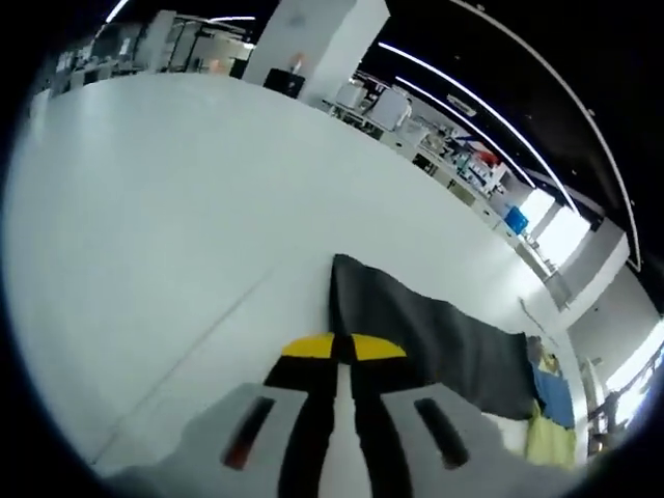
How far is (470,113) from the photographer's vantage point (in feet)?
14.91

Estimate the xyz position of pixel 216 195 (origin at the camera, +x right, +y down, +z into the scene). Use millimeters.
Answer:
(-112, -42, 169)

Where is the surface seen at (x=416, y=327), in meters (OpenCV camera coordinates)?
(0.059, 0.067, 0.155)

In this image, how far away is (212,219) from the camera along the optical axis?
0.15 meters

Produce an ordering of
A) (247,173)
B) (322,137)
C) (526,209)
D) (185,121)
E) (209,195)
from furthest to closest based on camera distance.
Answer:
(526,209), (322,137), (185,121), (247,173), (209,195)

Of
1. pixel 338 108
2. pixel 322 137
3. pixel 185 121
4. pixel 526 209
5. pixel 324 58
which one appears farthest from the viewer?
pixel 526 209

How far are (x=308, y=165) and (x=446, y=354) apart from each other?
0.970ft

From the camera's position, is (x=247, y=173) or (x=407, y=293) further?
(x=247, y=173)

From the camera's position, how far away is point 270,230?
17.1 centimetres

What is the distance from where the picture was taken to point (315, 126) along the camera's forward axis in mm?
563

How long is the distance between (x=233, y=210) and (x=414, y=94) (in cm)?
649.3

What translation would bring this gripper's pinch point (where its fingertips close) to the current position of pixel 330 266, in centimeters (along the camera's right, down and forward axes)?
(-0.6, -3.1, 5.0)

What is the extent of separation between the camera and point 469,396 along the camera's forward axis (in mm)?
124

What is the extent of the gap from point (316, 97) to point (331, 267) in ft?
8.54

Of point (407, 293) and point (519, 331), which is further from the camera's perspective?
point (519, 331)

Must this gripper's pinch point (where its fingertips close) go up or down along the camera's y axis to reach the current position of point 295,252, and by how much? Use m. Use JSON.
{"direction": "up", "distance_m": 0.042}

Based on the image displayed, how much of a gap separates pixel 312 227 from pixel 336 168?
0.19 metres

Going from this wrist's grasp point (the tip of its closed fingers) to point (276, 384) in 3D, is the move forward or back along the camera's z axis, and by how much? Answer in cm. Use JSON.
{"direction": "back", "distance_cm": 5.8}

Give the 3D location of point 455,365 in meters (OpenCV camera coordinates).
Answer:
(0.099, 0.107, 0.148)

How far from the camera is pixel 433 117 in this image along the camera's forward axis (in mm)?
4971

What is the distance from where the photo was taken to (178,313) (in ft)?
0.29

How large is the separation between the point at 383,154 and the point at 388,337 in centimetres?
65.1

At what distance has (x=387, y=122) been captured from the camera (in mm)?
1961

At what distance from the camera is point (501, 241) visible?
771mm

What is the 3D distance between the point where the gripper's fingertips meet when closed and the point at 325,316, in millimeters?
15

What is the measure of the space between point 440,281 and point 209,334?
9.51 inches

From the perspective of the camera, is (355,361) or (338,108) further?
(338,108)
